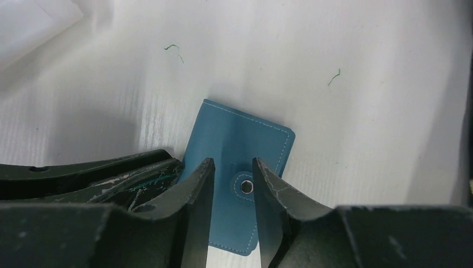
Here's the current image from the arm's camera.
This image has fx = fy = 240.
[request] how far is the hand from the blue wallet at the finger tips
Answer in mm. Answer in a sentence.
[reply] The distance separating the blue wallet from the fingertips is 35 mm.
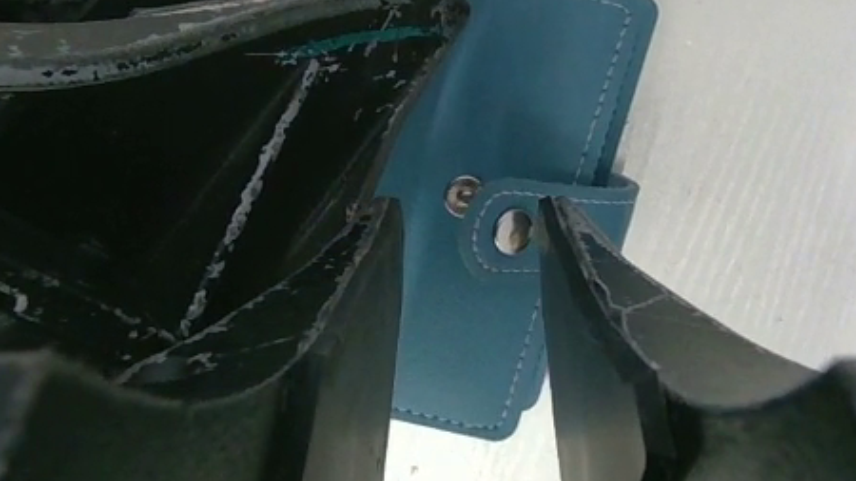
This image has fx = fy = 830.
[request] how far is the hand from the blue wallet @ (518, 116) at the finger tips
Answer in mm. Answer in a sentence.
[reply] The distance separating the blue wallet from the fingertips is 35 mm.
